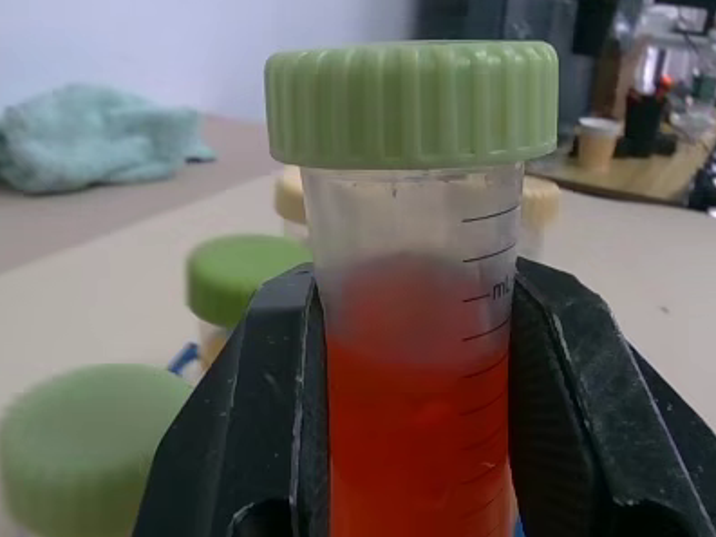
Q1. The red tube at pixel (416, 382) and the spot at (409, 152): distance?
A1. 1.1 in

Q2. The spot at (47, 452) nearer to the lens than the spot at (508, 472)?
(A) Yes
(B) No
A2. (B) No

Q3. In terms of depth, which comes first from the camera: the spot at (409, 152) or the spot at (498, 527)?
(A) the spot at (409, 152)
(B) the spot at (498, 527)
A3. (A) the spot at (409, 152)

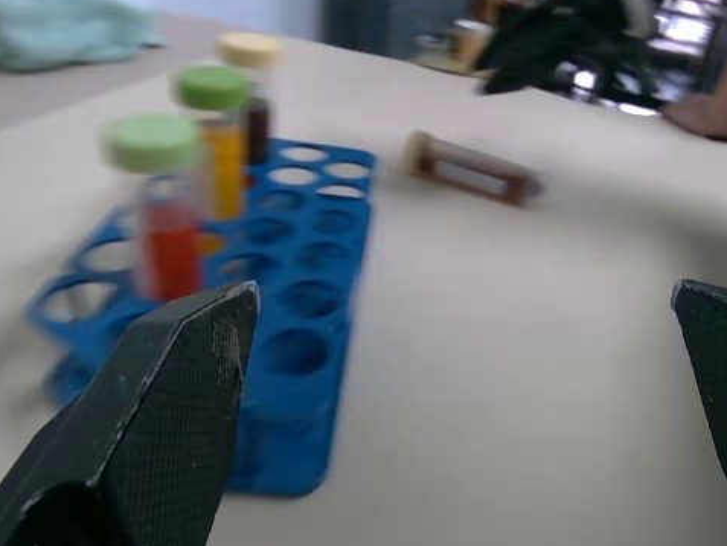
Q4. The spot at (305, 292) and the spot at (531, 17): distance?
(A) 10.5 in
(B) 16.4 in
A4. (A) 10.5 in

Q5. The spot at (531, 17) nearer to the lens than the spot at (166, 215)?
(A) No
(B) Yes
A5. (A) No

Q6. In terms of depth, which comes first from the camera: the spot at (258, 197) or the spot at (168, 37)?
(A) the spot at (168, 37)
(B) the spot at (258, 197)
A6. (B) the spot at (258, 197)

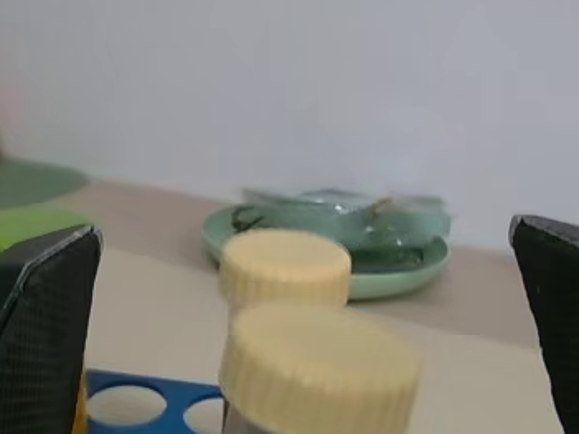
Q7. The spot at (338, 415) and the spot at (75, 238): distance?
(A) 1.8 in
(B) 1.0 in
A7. (A) 1.8 in

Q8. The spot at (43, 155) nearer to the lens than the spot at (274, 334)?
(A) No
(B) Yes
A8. (A) No

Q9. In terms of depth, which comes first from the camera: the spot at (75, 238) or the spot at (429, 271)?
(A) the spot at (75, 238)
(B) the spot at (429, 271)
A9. (A) the spot at (75, 238)

